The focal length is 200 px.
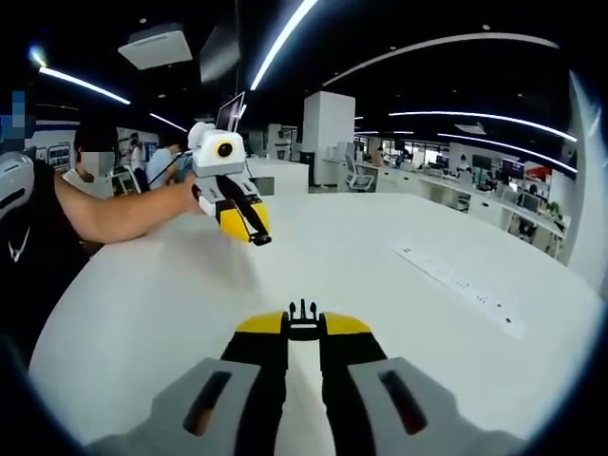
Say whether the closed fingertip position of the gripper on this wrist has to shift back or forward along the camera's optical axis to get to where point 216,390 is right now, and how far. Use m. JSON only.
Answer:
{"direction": "back", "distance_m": 0.084}

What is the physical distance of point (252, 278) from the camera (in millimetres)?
251

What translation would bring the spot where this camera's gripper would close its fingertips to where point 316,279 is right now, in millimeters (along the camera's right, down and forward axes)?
(7, 12, 128)

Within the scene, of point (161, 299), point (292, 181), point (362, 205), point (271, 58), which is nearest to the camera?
point (161, 299)

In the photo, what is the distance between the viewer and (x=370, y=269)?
280mm

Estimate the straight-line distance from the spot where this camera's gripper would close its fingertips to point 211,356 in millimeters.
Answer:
107

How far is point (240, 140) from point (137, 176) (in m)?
1.717

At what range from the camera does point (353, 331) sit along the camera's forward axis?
85mm

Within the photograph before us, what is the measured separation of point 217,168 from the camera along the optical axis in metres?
0.281

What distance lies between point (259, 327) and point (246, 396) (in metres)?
0.046

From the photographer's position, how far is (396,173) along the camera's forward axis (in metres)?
2.516

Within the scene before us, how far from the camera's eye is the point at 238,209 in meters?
0.269

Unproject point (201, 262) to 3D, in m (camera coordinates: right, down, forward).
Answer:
(-0.153, 0.053, 0.276)

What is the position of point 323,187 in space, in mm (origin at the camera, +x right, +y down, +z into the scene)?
(478, -936, 4646)

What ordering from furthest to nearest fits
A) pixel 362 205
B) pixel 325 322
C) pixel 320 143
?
pixel 320 143, pixel 362 205, pixel 325 322

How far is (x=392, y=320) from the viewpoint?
0.184m

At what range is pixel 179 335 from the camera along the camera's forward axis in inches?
5.84

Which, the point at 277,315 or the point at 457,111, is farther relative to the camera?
the point at 457,111

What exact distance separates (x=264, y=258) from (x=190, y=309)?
14.1 centimetres

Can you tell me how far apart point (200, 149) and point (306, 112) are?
5339mm

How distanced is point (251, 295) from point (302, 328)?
0.397ft

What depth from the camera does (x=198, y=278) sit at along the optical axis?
0.784ft

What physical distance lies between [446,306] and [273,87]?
17.730 feet

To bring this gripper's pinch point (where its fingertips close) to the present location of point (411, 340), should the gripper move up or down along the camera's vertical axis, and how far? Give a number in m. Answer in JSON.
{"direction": "down", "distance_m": 0.056}

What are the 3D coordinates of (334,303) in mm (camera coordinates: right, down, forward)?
(36, 85, 214)

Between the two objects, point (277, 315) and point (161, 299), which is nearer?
point (277, 315)
